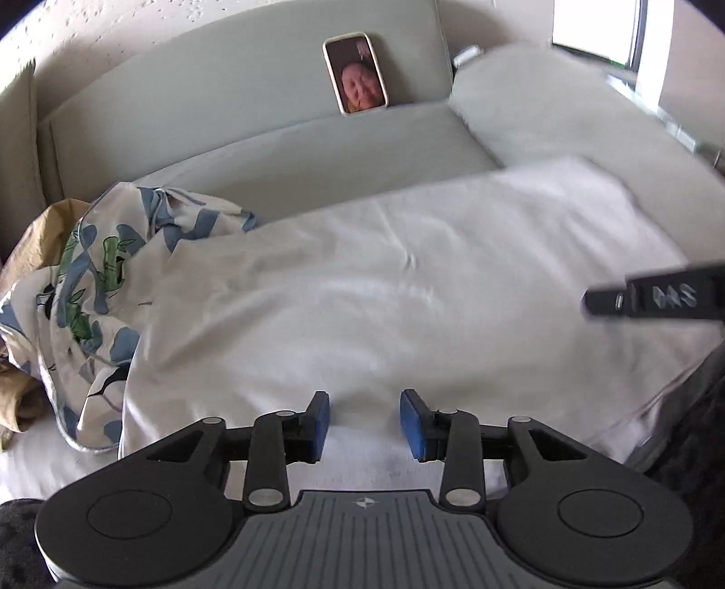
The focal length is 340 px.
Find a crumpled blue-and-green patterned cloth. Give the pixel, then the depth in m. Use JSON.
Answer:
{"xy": [104, 272], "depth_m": 0.237}

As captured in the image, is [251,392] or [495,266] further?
[495,266]

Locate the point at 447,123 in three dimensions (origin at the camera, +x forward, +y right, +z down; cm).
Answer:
(44.2, 11.8, -28.9)

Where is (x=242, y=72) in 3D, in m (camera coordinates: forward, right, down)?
(0.468, -0.230, -0.444)

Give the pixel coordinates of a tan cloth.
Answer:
[41,236]

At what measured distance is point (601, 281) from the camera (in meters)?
0.21

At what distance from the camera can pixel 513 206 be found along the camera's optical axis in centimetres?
27.4

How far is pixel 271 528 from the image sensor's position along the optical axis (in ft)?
0.17

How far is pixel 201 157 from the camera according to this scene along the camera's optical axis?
49.0 centimetres

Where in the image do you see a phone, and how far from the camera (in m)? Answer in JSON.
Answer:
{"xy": [356, 75], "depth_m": 0.475}

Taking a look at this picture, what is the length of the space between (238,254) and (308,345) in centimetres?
11.6

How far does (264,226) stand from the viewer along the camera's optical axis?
29.4 centimetres

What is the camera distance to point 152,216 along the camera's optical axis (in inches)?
10.83

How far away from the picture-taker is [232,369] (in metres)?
0.19

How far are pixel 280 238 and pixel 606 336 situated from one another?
0.26 m

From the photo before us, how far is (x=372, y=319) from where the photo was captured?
0.21 m

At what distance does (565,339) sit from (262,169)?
15.66 inches

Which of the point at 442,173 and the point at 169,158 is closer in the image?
the point at 442,173

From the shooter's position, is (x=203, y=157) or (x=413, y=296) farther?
(x=203, y=157)

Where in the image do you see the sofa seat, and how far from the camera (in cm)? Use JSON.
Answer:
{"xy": [317, 145], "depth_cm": 42.3}

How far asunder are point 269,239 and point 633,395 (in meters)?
0.30
